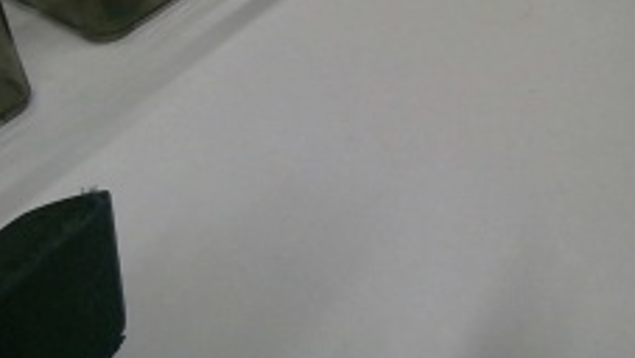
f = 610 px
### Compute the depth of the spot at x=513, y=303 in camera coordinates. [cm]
Roughly 15.7 cm.

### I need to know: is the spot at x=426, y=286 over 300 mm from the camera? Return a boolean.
False

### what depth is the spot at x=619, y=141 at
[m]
Roughly 0.199 m.

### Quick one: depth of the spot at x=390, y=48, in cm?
Roughly 22.8 cm.

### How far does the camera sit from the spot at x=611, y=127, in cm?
Roughly 20.4 cm.

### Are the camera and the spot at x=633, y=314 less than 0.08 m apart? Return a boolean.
False

